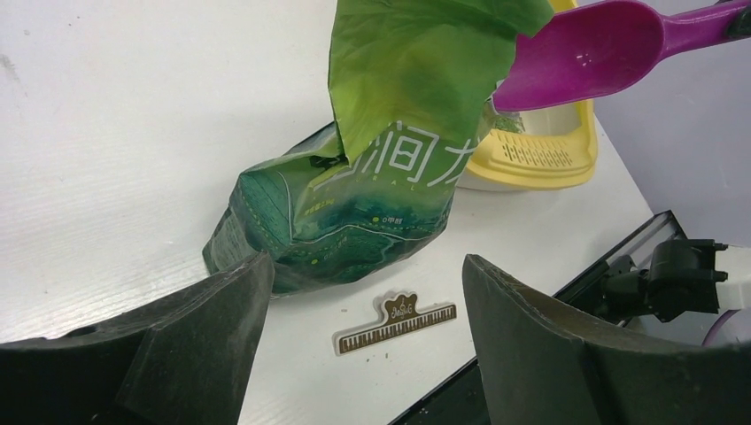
How much space is there between your fingertips and the handle located at column 694, row 28 (centimeters)?
Answer: 24.3
How much space is there between your fingertips and the green bag located at column 340, row 205 (centimeters)?
Answer: 11.1
How much space is there between your fingertips and the magenta scoop located at column 603, row 42 (centimeters)?
Answer: 21.9
